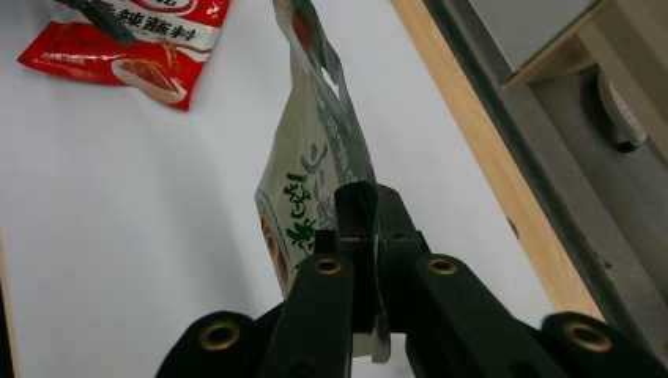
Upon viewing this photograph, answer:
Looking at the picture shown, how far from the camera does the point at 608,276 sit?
127.3 cm

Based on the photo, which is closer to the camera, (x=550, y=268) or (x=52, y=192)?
(x=52, y=192)

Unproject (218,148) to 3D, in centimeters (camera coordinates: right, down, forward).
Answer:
(-12.0, -4.1, 35.6)

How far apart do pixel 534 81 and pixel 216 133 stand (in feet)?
5.38

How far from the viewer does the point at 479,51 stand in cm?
151.9

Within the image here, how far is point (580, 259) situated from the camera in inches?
49.77

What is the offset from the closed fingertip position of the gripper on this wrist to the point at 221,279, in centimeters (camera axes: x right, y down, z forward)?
(-11.1, 7.6, 19.8)

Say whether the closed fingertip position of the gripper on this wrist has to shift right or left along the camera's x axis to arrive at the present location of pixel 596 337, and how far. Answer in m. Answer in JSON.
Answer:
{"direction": "right", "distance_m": 0.034}

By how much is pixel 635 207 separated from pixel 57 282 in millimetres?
1920

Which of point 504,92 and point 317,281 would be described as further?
point 504,92

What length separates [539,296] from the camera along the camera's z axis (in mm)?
405

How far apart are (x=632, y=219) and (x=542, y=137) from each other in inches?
19.67

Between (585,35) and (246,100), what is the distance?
1335 mm

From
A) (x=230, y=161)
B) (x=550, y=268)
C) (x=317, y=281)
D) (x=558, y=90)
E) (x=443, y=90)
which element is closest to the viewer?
(x=317, y=281)

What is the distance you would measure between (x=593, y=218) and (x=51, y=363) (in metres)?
1.67

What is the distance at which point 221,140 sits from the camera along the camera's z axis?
360 mm

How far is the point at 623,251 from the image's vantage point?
1337 millimetres

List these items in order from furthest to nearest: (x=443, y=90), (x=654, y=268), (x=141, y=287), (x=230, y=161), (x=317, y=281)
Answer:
(x=654, y=268) → (x=443, y=90) → (x=230, y=161) → (x=141, y=287) → (x=317, y=281)

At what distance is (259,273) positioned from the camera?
1.059 feet

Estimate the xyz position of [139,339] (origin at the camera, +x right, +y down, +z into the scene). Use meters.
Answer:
(-0.158, 0.123, 0.276)

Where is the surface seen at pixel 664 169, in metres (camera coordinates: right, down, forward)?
(1.559, -0.091, 1.604)

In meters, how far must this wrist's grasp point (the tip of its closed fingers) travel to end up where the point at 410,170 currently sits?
0.32

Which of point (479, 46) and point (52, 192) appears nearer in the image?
point (52, 192)

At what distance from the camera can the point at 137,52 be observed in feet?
1.11

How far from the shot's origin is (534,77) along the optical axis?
4.941 feet

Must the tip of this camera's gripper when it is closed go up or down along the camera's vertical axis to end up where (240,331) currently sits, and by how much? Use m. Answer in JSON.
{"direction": "down", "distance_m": 0.017}

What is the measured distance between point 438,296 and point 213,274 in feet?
0.94
